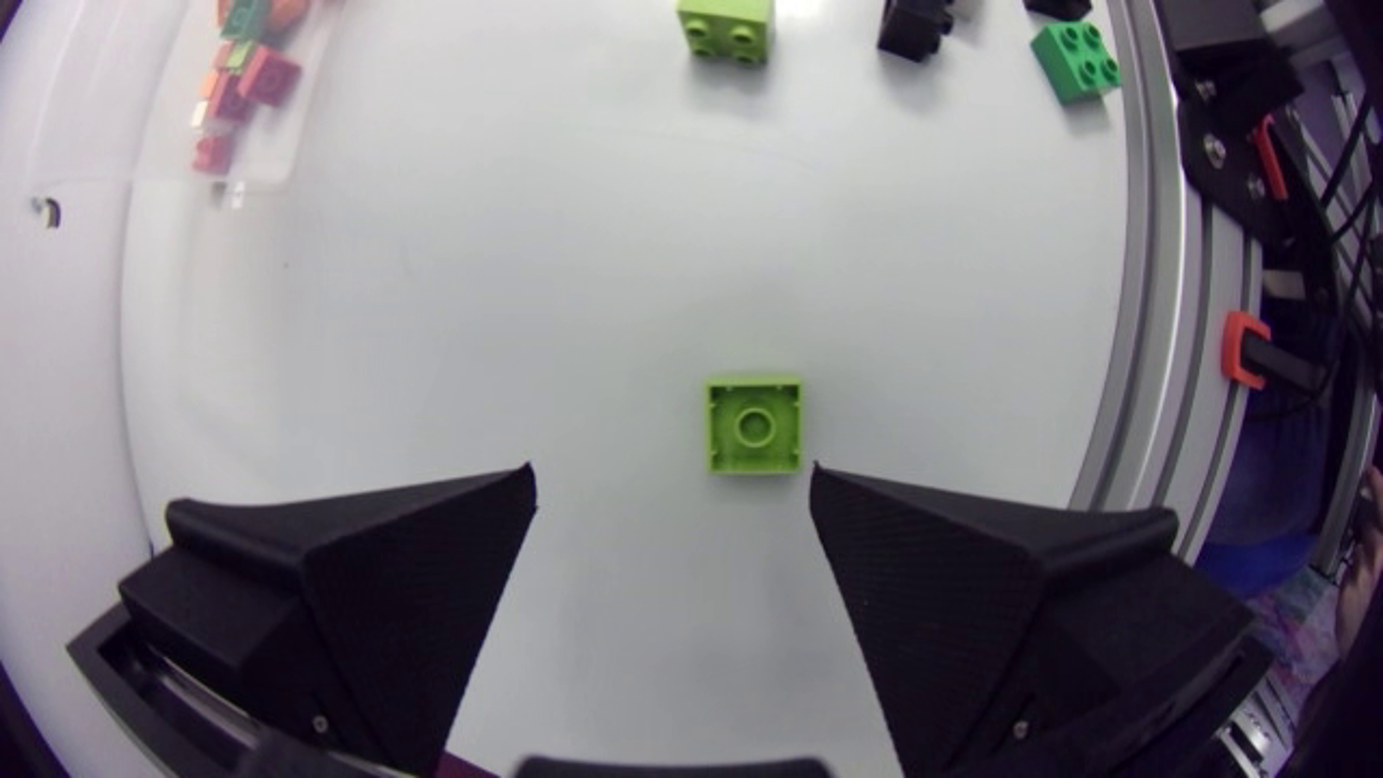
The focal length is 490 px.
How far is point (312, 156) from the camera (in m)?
0.207
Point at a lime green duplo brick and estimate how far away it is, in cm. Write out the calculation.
Position in the image: (750, 400)
Edge pixels: (754, 377), (754, 472)
Size in pixels = 472 − 377 = 95 px
Physical size ≈ 3.2 cm
Depth = focal length × physical size ÷ size in pixels = 490 × 3.2 ÷ 95 = 16.5 cm
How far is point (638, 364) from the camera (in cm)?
18.4
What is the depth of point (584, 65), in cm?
17.5
